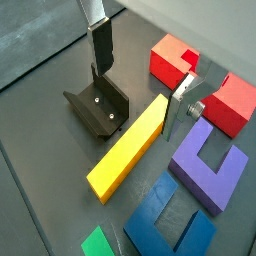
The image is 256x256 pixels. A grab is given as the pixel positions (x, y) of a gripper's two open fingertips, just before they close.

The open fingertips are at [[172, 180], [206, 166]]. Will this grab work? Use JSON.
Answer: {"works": true}

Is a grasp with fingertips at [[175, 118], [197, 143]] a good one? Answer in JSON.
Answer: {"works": false, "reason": "finger_hits_object"}

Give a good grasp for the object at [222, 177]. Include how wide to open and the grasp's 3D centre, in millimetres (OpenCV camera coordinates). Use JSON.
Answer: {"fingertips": [[212, 159], [237, 193]], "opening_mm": 58, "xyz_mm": [185, 67, 288]}

